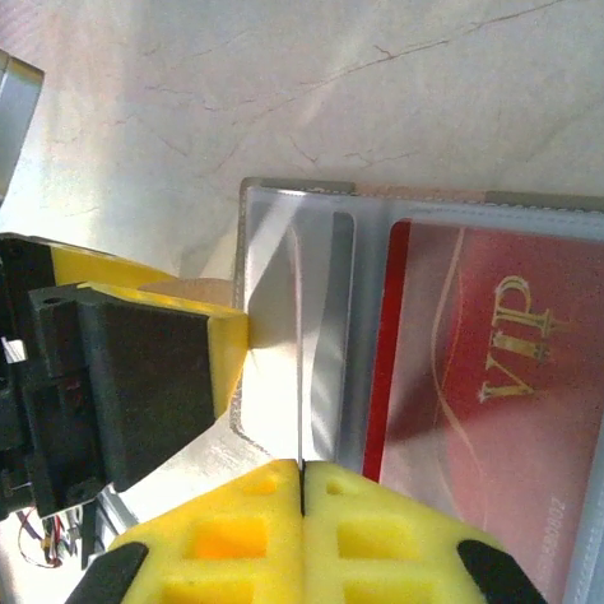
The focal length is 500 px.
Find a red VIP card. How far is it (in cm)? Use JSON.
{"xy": [501, 320], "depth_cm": 11.0}
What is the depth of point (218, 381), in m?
0.159
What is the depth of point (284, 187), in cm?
17.7
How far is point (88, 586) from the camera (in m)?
0.056
